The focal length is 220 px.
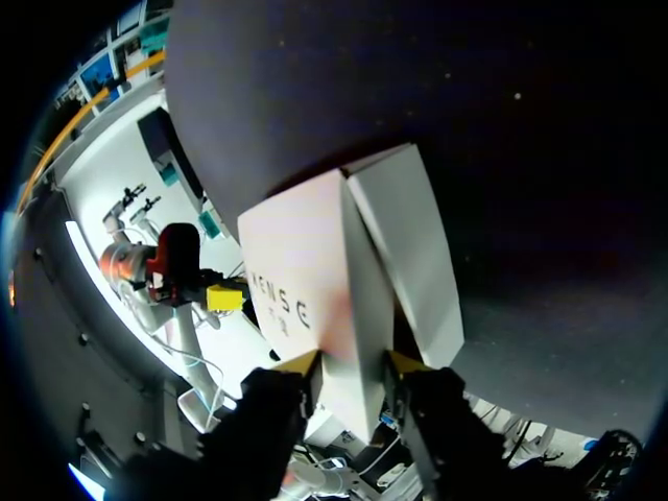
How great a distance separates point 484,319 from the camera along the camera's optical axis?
0.373ft

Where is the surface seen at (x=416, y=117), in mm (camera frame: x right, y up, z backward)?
(27, 59, -68)

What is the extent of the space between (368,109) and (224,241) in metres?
3.111

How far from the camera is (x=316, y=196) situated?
7.9cm

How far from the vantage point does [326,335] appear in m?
0.101

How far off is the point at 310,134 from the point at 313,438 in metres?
5.641

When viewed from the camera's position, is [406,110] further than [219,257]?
No

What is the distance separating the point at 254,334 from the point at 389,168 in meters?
3.539

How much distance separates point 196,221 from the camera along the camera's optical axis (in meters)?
2.342

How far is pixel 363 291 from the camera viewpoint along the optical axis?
0.083 meters

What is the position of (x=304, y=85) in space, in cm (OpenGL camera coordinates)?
(-2.5, 10.0, -8.7)

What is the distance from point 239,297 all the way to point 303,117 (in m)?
0.195

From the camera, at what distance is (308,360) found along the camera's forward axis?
0.095m

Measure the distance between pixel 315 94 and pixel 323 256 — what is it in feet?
0.288

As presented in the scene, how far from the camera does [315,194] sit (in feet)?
0.260

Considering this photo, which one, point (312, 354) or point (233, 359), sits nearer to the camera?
point (312, 354)

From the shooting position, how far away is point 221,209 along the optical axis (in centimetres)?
50.5

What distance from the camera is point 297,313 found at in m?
0.121

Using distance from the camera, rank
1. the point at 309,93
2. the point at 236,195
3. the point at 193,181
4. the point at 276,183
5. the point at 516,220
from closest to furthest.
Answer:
the point at 516,220, the point at 309,93, the point at 276,183, the point at 236,195, the point at 193,181

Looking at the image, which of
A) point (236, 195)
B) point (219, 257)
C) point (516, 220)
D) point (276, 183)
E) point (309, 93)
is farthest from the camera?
point (219, 257)

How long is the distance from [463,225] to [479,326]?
0.074 metres

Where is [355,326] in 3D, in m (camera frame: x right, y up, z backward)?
(0.002, -0.023, -0.083)

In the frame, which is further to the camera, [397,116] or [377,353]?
[377,353]
